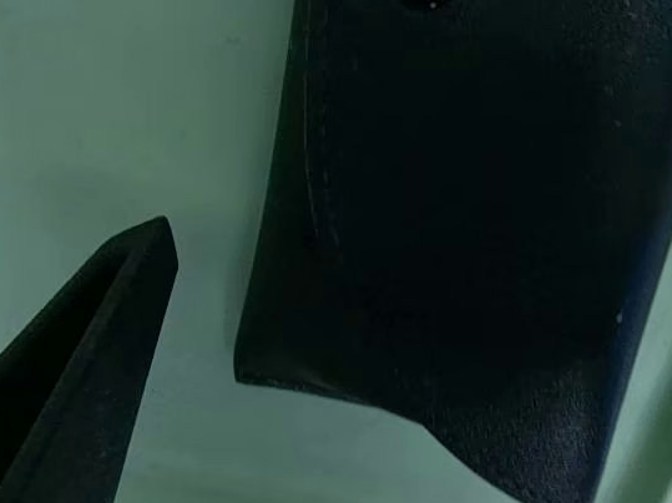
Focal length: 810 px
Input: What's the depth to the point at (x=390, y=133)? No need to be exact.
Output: 12 cm
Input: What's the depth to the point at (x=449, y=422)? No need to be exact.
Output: 14 cm
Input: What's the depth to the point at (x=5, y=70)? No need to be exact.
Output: 15 cm
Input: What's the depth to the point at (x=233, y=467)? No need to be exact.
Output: 18 cm
